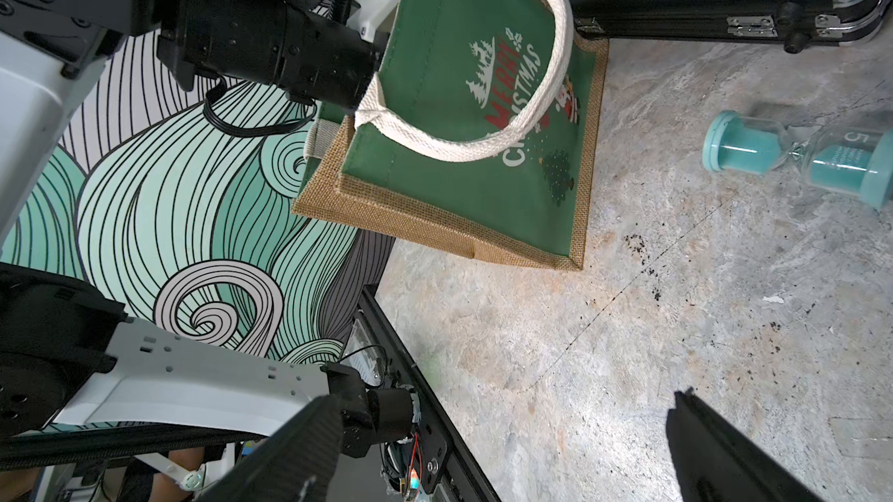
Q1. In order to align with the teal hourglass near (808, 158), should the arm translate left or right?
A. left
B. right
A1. B

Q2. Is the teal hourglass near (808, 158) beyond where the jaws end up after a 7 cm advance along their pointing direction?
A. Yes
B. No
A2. A

